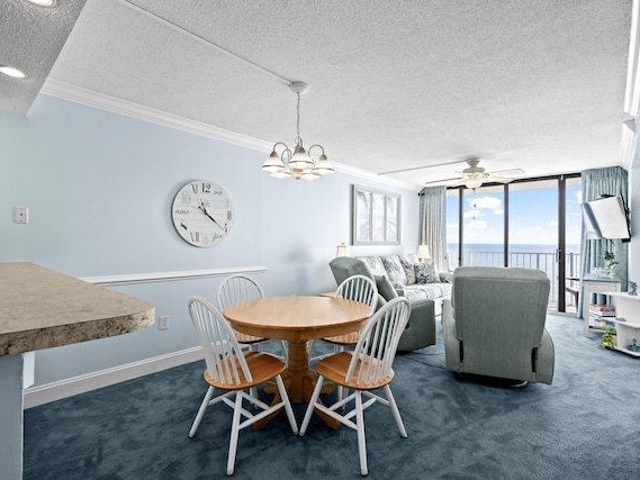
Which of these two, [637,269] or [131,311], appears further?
[637,269]

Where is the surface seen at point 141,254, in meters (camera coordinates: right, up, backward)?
(-1.56, -0.13, -3.01)

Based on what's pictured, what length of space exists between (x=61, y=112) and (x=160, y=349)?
2081 mm

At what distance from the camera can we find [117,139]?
2855mm

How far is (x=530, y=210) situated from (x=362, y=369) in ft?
27.1

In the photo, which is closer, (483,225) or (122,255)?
(122,255)

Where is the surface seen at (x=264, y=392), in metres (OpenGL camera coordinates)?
(-0.43, -1.18, -2.66)

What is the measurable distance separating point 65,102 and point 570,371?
4.82 meters

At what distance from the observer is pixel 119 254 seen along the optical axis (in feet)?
9.44

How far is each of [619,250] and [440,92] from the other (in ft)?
14.0

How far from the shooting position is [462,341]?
2.84 metres

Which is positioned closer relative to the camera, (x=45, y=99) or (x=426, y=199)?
(x=45, y=99)

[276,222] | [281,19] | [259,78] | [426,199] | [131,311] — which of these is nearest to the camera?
[131,311]

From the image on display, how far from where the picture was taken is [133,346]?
2944 mm

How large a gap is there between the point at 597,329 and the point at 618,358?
91 cm

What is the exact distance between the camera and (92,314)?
0.72m

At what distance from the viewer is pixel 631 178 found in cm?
417

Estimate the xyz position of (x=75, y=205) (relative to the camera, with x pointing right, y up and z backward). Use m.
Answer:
(-1.88, 0.27, -2.64)

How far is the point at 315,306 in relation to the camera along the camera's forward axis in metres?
2.61

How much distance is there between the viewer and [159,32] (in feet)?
6.21

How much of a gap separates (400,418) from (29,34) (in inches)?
111

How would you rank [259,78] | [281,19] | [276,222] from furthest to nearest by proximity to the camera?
[276,222] > [259,78] > [281,19]

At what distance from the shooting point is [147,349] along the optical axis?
3.05 m
